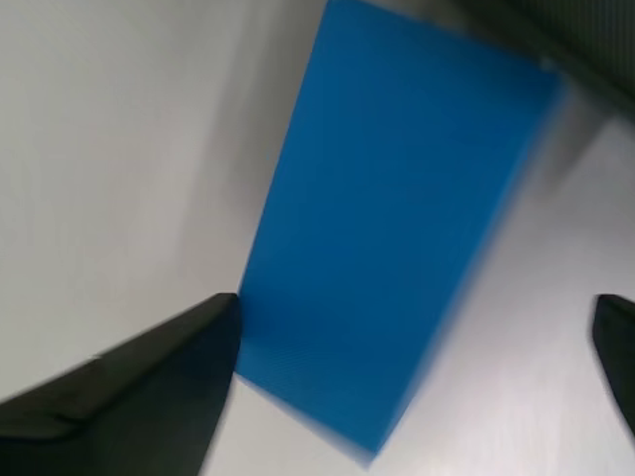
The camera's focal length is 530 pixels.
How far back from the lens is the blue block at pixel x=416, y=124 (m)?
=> 0.095 m.
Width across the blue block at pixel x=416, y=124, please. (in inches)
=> 1.6 in.
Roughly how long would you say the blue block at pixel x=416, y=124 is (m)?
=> 0.081 m.
